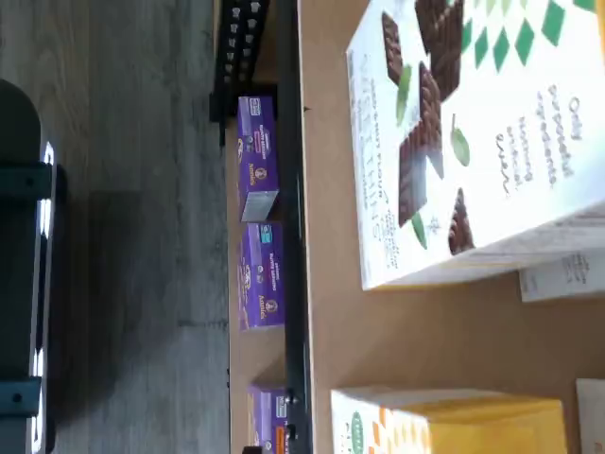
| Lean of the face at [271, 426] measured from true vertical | 85° |
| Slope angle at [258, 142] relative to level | 14° |
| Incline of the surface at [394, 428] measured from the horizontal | 90° |
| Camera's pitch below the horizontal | 74° |
